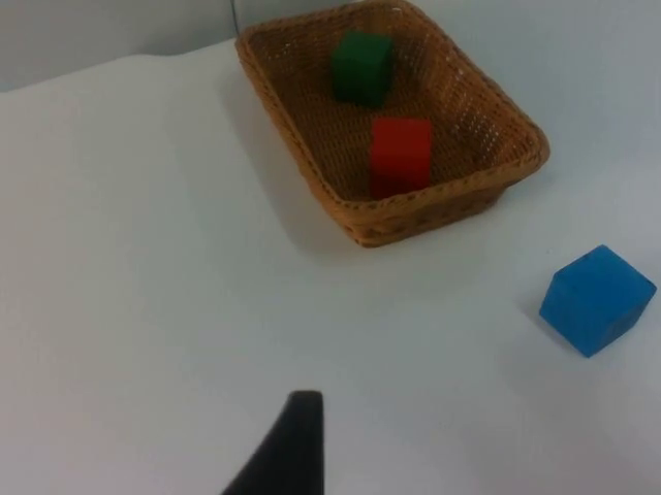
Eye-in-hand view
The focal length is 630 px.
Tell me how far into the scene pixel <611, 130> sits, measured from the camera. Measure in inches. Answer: It's 24.5 in away.
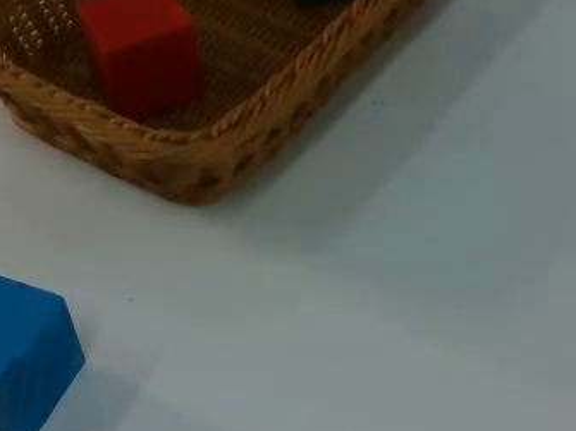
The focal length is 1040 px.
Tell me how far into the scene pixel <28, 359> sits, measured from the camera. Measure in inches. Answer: It's 16.7 in away.
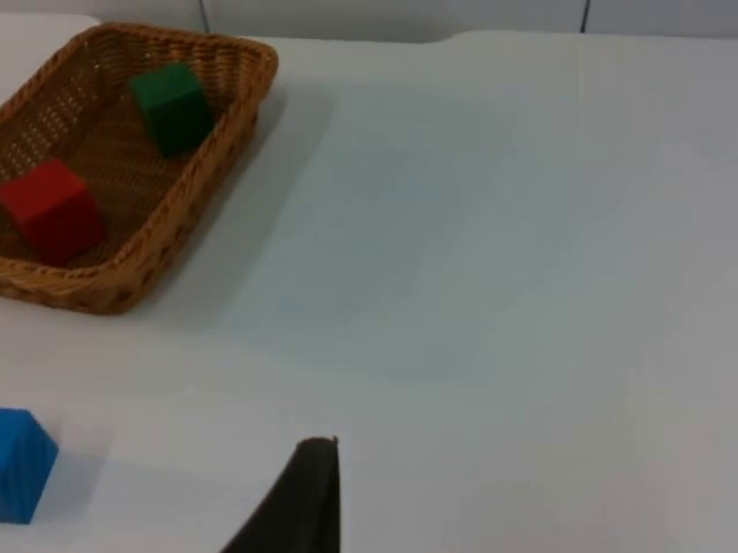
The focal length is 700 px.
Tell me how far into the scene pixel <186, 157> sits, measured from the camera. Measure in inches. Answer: It's 23.4 in away.
